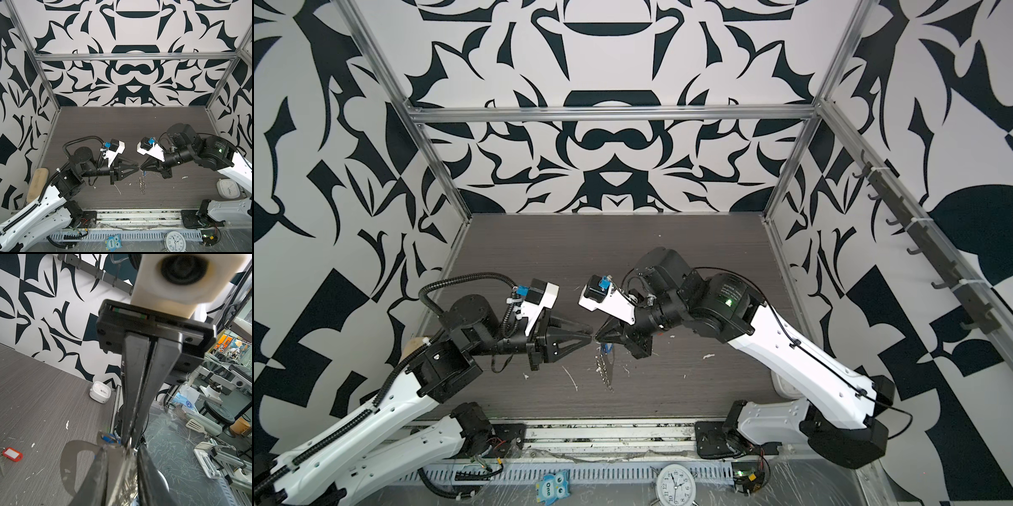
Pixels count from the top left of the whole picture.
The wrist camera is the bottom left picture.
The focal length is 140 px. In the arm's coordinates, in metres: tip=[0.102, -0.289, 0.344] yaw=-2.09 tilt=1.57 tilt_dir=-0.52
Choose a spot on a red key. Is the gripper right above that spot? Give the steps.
Red key: pixel (12, 454)
Spot straight below the gripper: (120, 455)
Offset right in the image ≈ -0.166 m
Offset up in the image ≈ 0.172 m
Image right, in the arm's axes = (cos(yaw), sin(yaw)) = (cos(-2.09), sin(-2.09)) = (-0.496, -0.868)
Image up, in the arm's axes = (-sin(yaw), cos(yaw)) = (0.868, -0.496)
Move = offset right · image right + offset up · image up = -0.166 · (-0.496, -0.868) + 0.172 · (0.868, -0.496) = (0.232, 0.059) m
New position = tip + move = (0.102, -0.289) + (0.232, 0.059) = (0.334, -0.230) m
Length of the move = √(0.232² + 0.059²) = 0.239 m
Lined up (within 0.02 m)? 0.239 ≥ 0.02, so no
